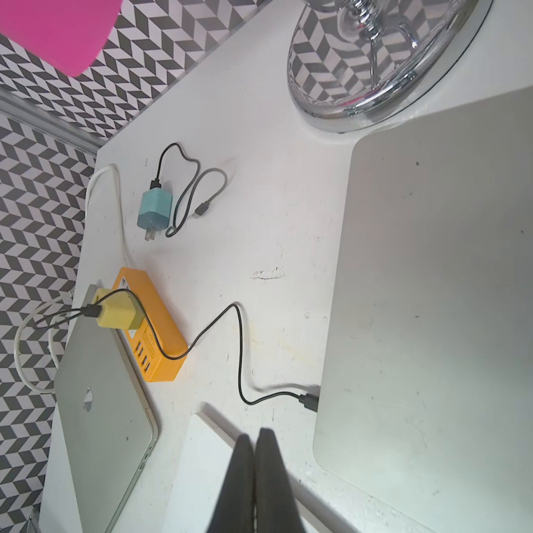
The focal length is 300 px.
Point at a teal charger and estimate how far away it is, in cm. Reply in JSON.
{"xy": [154, 213], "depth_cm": 36.9}
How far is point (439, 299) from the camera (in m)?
0.157
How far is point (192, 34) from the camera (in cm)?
39.2
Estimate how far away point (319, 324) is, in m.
0.214
